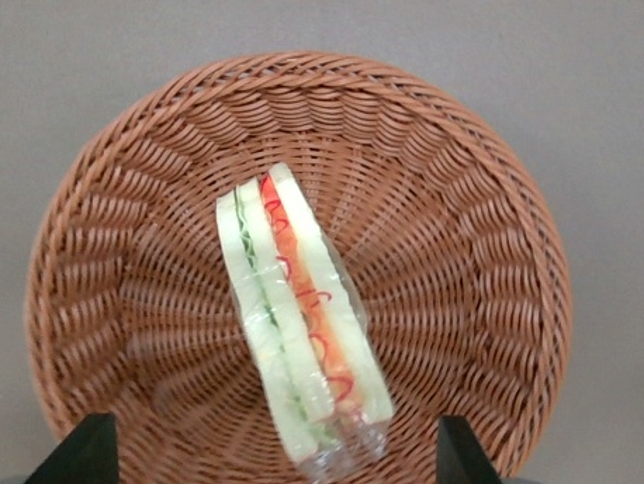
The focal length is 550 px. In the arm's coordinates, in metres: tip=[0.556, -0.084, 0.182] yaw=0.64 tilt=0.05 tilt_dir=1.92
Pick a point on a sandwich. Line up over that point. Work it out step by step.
Sandwich: pixel (297, 315)
Where the gripper would land: (290, 351)
Gap right in the image ≈ 0.003 m
Gap up in the image ≈ 0.013 m
Image right, in the arm's axes = (cos(yaw), sin(yaw)) = (cos(0.64), sin(0.64)) = (0.802, 0.597)
Image up, in the arm's axes = (-sin(yaw), cos(yaw)) = (-0.597, 0.802)
Move = gap right × image right + gap up × image up = 0.003 × (0.802, 0.597) + 0.013 × (-0.597, 0.802) = (-0.005, 0.012) m
New position = tip + move = (0.556, -0.084) + (-0.005, 0.012) = (0.551, -0.072) m
Length of the move = √((-0.005)² + 0.012²) = 0.013 m
Lined up already (within 0.02 m)? 0.013 < 0.02, so yes
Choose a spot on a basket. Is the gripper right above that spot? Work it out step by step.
Basket: pixel (134, 185)
Where the gripper would land: (290, 351)
Gap right in the image ≈ -0.086 m
Gap up in the image ≈ 0.072 m
Image right, in the arm's axes = (cos(yaw), sin(yaw)) = (cos(0.64), sin(0.64)) = (0.802, 0.597)
Image up, in the arm's axes = (-sin(yaw), cos(yaw)) = (-0.597, 0.802)
Move = gap right × image right + gap up × image up = -0.086 × (0.802, 0.597) + 0.072 × (-0.597, 0.802) = (-0.112, 0.006) m
New position = tip + move = (0.556, -0.084) + (-0.112, 0.006) = (0.444, -0.078) m
Length of the move = √((-0.112)² + 0.006²) = 0.112 m
Lined up (within 0.02 m)? 0.112 ≥ 0.02, so no
